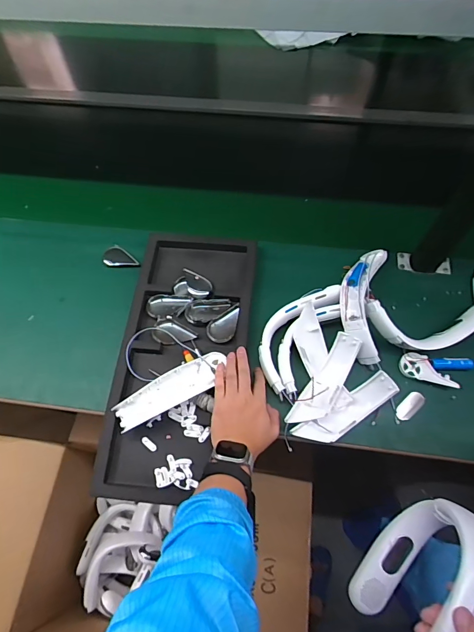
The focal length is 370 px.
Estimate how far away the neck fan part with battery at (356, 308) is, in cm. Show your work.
Edge pixels: (371, 252), (362, 365)
Actual size: about 20.2 cm
Size in the image = sqrt((371 - 362)^2 + (365 - 252)^2) = 113 px
Depth = focal length * actual size / size in the image = 370 * 20.2 / 113 = 66.1 cm
